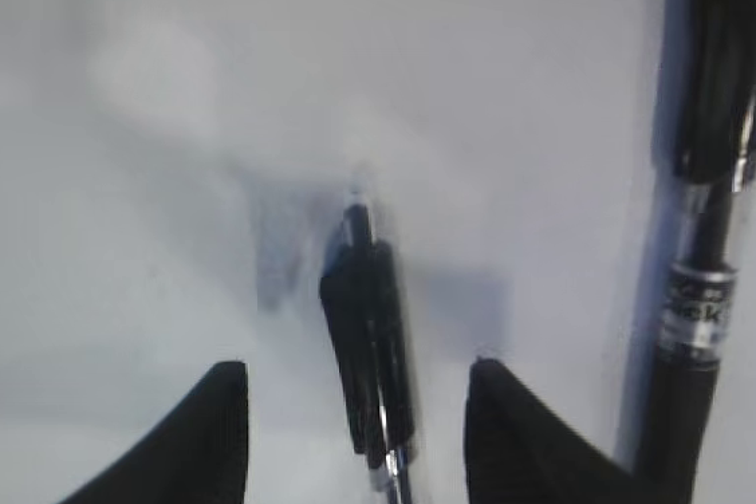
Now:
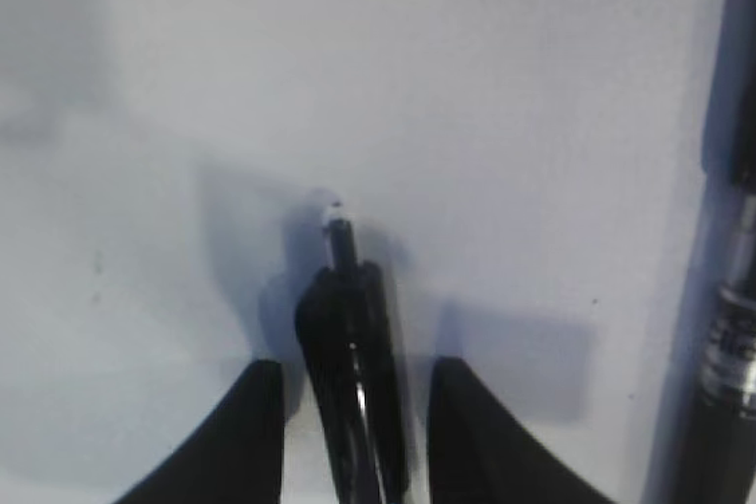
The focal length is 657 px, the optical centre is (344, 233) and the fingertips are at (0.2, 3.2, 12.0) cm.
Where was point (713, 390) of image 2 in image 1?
[668, 347]
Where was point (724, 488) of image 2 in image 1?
[682, 427]
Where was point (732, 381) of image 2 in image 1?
[682, 338]
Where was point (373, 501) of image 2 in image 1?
[381, 446]
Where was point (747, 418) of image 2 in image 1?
[697, 369]
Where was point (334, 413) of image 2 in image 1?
[350, 371]
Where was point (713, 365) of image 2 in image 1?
[667, 326]
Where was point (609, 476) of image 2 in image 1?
[587, 419]
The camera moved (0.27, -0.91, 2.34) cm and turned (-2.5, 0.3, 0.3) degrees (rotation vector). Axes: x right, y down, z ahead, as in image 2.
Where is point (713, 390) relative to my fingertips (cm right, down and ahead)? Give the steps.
Same point in image 1: (668, 347)
Lens distortion: small
Corrected for the turn = (668, 347) rotated by (2.5, -0.3, -0.3) degrees = (662, 316)
Shift in y = 316 - 390 = -74 px
Pixels from centre = 316 - 233 = 83 px
Depth = (focal length × move down - pixels from centre × move ahead) / shift = (657 × (-0.91) - 83 × 2.34) / (-74) = (-597.87 - 194.22) / (-74) = -792.09 / (-74) = 10.7 cm
Right of the camera = (x - centre x) × depth / focal length = (713 - 344) × 10.7 / 657 = 6.0 cm
Down from the camera = (y - centre y) × depth / focal length = (390 - 233) × 10.7 / 657 = 2.6 cm
From the fingertips = (right, down, depth) - fingertips = (6.0, 2.6, 10.7) - (0.2, 3.2, 12.0) = (5.8, -0.6, -1.3) cm
Would closing now pinch that exact spot? no
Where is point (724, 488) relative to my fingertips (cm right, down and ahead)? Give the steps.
Same point in image 1: (682, 427)
Lens distortion: small
Corrected for the turn = (682, 427) rotated by (2.5, -0.3, -0.3) degrees = (675, 394)
Shift in y = 394 - 488 = -94 px
Pixels from centre = 394 - 233 = 161 px
Depth = (focal length × move down - pixels from centre × move ahead) / shift = (657 × (-0.91) - 161 × 2.34) / (-94) = (-597.87 - 376.74) / (-94) = -974.61 / (-94) = 10.4 cm
Right of the camera = (x - centre x) × depth / focal length = (724 - 344) × 10.4 / 657 = 6.0 cm
Down from the camera = (y - centre y) × depth / focal length = (488 - 233) × 10.4 / 657 = 4.0 cm
From the fingertips = (right, down, depth) - fingertips = (6.0, 4.0, 10.4) - (0.2, 3.2, 12.0) = (5.8, 0.8, -1.6) cm
Would closing now pinch that exact spot? no
